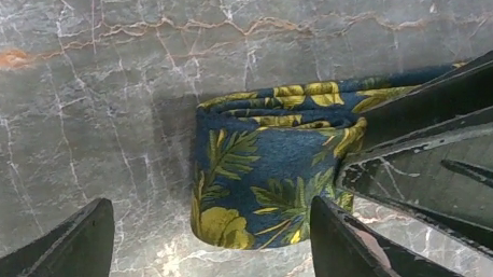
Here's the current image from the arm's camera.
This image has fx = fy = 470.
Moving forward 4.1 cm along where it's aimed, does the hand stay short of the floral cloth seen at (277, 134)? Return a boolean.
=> false
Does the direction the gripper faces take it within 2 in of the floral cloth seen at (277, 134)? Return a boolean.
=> true
